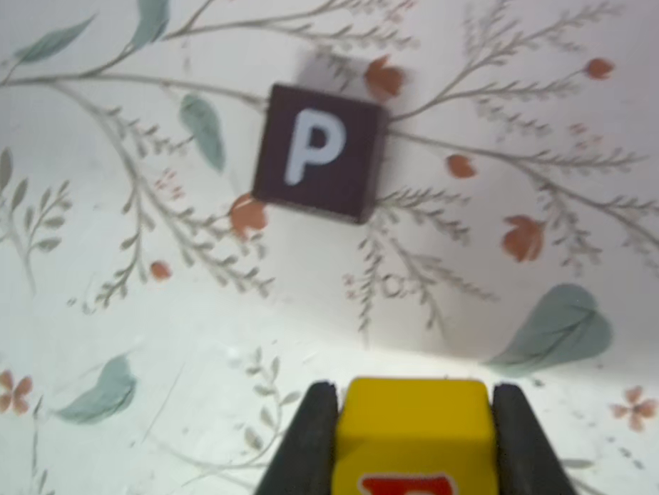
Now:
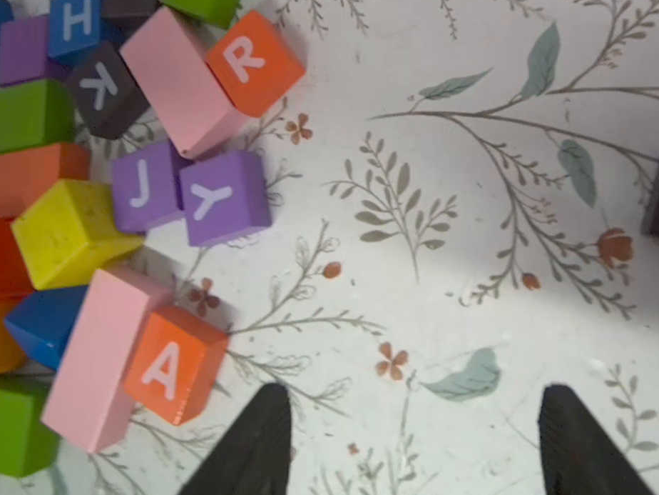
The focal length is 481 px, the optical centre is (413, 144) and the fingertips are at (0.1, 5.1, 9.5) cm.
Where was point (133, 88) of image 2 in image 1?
out of view
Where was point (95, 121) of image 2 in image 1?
out of view
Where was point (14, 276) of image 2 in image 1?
out of view
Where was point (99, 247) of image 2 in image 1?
out of view
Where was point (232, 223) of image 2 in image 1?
out of view
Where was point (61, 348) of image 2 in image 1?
out of view
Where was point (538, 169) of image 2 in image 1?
[159, 135]
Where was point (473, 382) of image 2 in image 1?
[107, 398]
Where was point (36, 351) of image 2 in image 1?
out of view
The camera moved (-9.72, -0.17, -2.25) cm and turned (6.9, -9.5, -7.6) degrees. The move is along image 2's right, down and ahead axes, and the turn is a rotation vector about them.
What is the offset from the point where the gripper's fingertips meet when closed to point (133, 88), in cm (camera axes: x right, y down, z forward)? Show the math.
In image 1: out of view, so can't triangulate
Depth by eye ≈ 21.1 cm
Right of the camera ≈ -12.3 cm
Down from the camera ≈ -2.3 cm
Offset = (right, down, depth) − fingertips = (-12.3, -2.3, 21.1) − (0.1, 5.1, 9.5) = (-12.4, -7.4, 11.6) cm
Between the fingers? no
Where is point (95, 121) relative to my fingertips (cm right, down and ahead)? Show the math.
In image 1: out of view, so can't triangulate
Depth by eye ≈ 21.3 cm
Right of the camera = (x − centre x) × depth / focal length = (95 − 413) × 21.3 / 481 = -14.1 cm
Down from the camera = (y − centre y) × depth / focal length = (121 − 144) × 21.3 / 481 = -1.0 cm
Offset = (right, down, depth) − fingertips = (-14.1, -1.0, 21.3) − (0.1, 5.1, 9.5) = (-14.2, -6.1, 11.8) cm
Between the fingers? no
